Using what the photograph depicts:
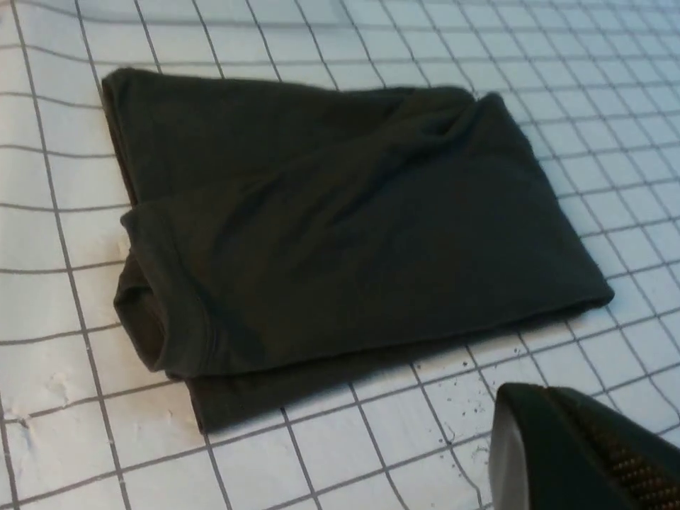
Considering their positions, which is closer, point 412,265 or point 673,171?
point 412,265

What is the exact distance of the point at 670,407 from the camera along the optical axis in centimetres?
47.8

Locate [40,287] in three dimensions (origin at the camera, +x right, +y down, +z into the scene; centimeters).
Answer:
(-16.4, 1.8, 34.2)

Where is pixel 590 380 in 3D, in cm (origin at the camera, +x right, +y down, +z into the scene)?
(17.7, 8.9, 46.4)

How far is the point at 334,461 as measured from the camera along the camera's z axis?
14.10 inches

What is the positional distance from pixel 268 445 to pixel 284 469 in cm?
1.5

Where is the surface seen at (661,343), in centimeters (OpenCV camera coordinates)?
(24.7, 6.8, 50.9)

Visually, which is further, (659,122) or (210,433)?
(659,122)

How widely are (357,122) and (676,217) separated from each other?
319 millimetres

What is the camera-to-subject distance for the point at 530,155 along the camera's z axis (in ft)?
1.676

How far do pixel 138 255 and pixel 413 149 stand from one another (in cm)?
21.3

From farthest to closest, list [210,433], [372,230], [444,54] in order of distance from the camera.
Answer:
[444,54]
[372,230]
[210,433]

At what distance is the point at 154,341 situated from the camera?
33.8cm

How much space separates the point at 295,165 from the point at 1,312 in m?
0.198

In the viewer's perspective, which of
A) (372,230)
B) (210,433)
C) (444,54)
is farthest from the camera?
(444,54)

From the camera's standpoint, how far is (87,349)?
336 mm

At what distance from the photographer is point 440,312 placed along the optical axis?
412mm

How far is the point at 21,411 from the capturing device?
308 millimetres

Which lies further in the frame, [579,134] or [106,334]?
[579,134]

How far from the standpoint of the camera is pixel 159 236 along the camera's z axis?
0.357 metres

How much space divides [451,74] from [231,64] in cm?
21.1

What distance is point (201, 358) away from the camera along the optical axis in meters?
0.320

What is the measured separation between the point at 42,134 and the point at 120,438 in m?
0.190
